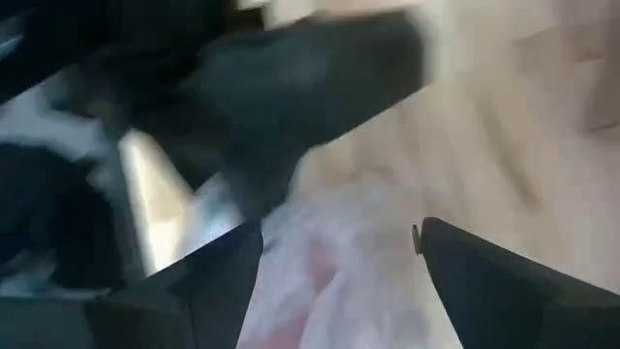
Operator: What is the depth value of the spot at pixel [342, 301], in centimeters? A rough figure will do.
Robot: 23 cm
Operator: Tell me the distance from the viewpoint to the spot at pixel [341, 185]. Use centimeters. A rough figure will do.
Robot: 24 cm
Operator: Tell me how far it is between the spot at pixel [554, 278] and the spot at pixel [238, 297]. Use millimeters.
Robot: 73 mm
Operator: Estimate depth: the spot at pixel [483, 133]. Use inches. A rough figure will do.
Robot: 9 in
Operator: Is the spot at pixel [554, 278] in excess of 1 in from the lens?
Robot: yep
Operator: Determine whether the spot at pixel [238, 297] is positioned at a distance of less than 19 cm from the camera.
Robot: yep
